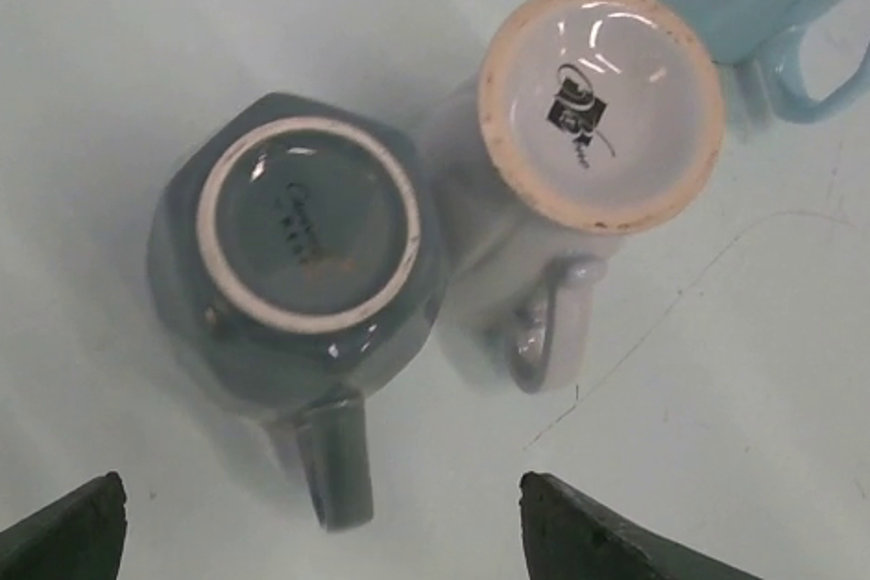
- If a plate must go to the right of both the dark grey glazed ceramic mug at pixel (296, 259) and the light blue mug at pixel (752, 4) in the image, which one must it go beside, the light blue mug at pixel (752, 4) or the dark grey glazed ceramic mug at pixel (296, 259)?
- the light blue mug
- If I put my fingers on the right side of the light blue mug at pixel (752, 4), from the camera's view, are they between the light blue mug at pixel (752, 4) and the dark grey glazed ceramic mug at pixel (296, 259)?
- no
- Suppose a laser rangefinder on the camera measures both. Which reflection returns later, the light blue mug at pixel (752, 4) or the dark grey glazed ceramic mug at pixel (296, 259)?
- the light blue mug
